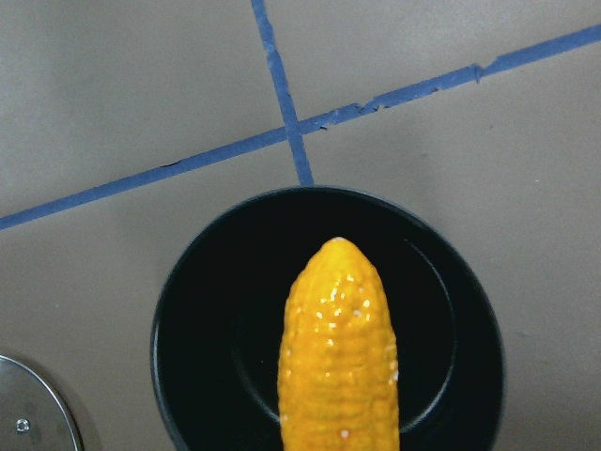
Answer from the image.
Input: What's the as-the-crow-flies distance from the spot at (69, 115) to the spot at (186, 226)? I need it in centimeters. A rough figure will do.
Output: Around 14cm.
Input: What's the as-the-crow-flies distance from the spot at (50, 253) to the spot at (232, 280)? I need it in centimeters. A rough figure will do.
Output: Around 17cm.
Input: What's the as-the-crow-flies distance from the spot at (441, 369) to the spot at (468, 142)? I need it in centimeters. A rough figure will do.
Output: Around 15cm.
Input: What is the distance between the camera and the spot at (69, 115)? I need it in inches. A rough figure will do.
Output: Somewhere near 14in.
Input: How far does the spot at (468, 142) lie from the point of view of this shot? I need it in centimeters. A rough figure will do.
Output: Its depth is about 29cm.
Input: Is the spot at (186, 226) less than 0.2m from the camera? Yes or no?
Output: No
